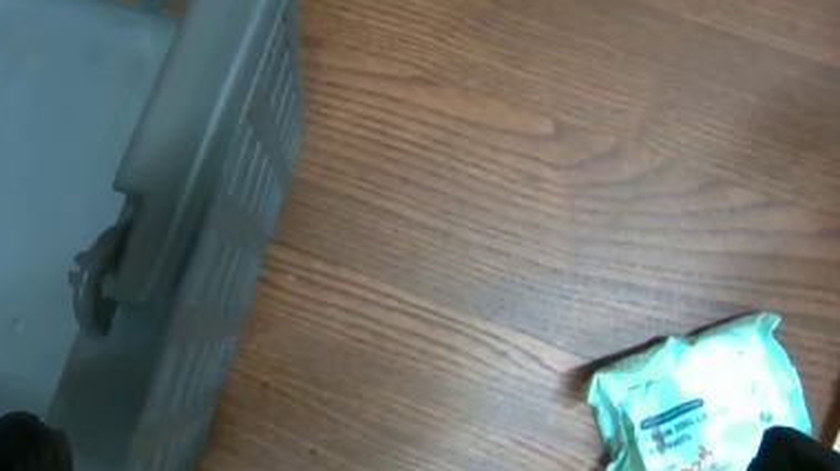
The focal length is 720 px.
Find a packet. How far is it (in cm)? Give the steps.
Location: (690, 399)
Edge pixels: (605, 440), (796, 378)
Size in pixels = sqrt((796 - 605)^2 + (440 - 378)^2) = 201 px
Physical size: about 10.5 cm
Depth = focal length * physical size / size in pixels = 720 * 10.5 / 201 = 37.6 cm
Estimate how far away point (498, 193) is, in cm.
41.0
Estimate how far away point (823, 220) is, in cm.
40.6
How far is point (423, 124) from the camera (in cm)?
41.7
